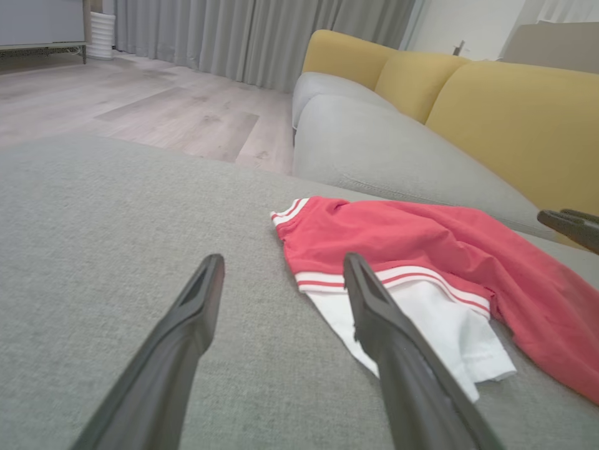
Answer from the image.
Looking at this photo, is the garment at (419, 244) farther from the camera than the surface at (452, 67)? No
how about the surface at (499, 34), is it farther than 100 in from the camera No
I want to know how far the surface at (171, 420) is from the camera. Roughly 2 in.
How far back from the lens is the surface at (565, 89)? Looks like 33 in.
Depth reading at the surface at (441, 48)? 92 in.
What's the distance between the surface at (499, 34) and the garment at (419, 244)? Approximately 79 in.
